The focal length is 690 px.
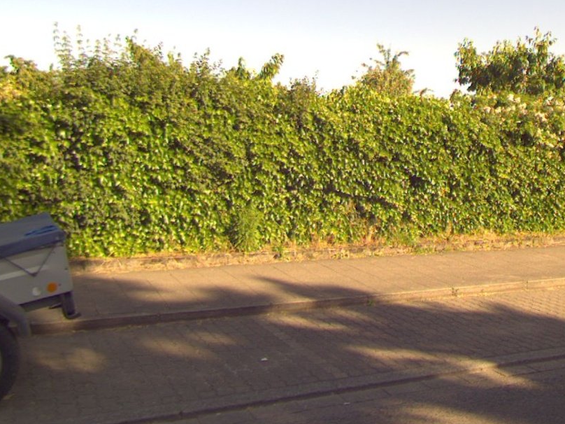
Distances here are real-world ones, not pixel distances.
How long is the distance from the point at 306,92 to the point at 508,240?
10.5ft

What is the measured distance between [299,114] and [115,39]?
2406mm

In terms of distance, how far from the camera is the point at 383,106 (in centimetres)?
928

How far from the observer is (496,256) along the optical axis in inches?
300

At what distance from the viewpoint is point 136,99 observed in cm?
797

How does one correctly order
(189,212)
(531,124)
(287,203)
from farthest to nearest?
1. (531,124)
2. (287,203)
3. (189,212)

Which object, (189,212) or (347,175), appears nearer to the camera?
(189,212)

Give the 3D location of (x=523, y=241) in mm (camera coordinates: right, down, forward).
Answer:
(3089, 373, 8659)

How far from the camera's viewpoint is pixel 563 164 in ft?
34.7

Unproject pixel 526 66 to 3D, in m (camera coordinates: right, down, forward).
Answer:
(7.06, -4.02, 19.09)

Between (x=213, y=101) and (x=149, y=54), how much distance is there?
3.02 ft

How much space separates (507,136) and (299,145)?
3.39 metres

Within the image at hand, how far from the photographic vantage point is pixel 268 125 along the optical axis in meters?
8.63

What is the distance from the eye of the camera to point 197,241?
8.33m

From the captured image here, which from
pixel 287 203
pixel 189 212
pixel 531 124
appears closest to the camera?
pixel 189 212

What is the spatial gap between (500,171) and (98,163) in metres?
5.77

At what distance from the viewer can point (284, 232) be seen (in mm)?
8582

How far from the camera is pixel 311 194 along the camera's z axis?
29.7 ft

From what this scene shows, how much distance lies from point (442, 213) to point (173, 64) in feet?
13.8

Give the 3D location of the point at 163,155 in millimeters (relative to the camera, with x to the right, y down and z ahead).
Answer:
(-1388, -645, 8248)

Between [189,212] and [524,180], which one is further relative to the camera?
[524,180]

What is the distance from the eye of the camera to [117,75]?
8046mm
